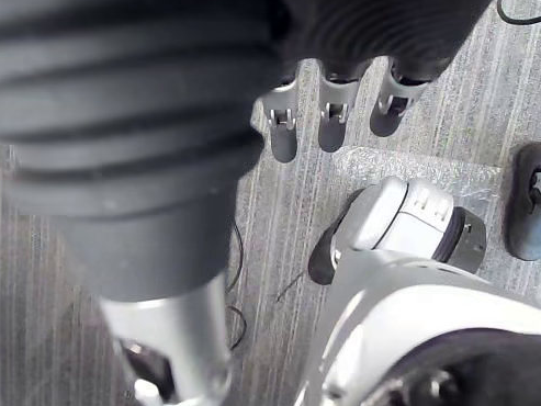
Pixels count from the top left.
Guess how far point (389, 144) is from the lens. Roughly 23.2 inches from the viewpoint.
Is point (269, 103) nearer to the point the photo was taken from than point (241, 372)? (Y/N) Y
Checking: how far is point (165, 322) from my camera right now? Around 2.5 inches.
Which is farther out, point (119, 320) or point (495, 263)? Looks like point (495, 263).
What's the spatial distance between point (495, 263) and point (389, 144)? About 11.3 inches, straight-line.
